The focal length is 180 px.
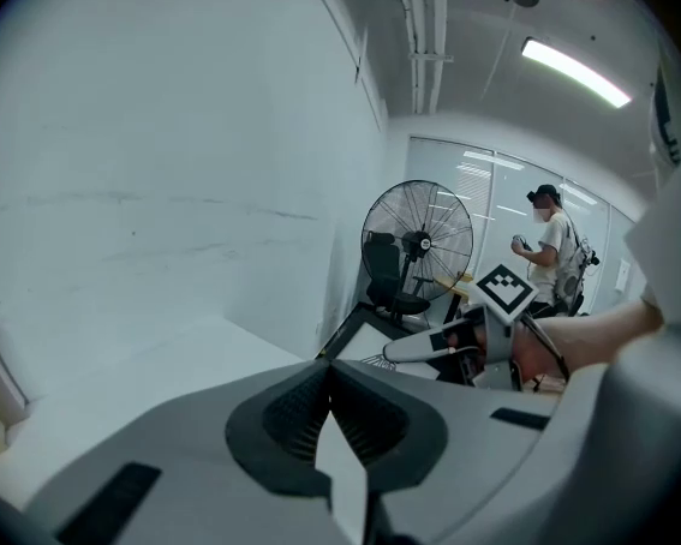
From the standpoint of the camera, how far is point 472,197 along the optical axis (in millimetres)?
1916

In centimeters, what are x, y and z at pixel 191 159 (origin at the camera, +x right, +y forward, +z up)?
(-30.8, 26.8, 23.8)

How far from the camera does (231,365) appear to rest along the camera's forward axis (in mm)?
313

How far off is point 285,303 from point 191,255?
0.472 metres

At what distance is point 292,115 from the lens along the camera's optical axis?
1.651 ft

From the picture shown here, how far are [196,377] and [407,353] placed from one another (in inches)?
14.57

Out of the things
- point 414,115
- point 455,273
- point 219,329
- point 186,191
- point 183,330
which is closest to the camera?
point 186,191

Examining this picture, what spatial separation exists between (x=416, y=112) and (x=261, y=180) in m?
2.678

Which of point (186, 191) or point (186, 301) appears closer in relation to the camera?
point (186, 191)

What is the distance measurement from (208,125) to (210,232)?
9.88 inches

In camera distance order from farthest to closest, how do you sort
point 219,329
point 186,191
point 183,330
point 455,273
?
point 455,273
point 219,329
point 183,330
point 186,191

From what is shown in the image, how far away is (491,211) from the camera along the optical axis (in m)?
1.858

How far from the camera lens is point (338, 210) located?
1094 millimetres

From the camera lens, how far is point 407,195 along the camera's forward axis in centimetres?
106.1

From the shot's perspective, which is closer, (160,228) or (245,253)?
(160,228)

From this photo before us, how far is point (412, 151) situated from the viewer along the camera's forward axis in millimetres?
2053

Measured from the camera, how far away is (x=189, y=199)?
0.294 metres

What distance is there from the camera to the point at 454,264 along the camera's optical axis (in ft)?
3.830

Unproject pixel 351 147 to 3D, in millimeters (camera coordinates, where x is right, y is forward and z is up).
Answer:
(83, 1066, 840)

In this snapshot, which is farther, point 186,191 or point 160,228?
point 186,191

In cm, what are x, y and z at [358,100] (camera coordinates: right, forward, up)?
(15.0, 98.9, 122.2)

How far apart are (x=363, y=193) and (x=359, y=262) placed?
2.500ft

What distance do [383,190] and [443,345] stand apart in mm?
2415
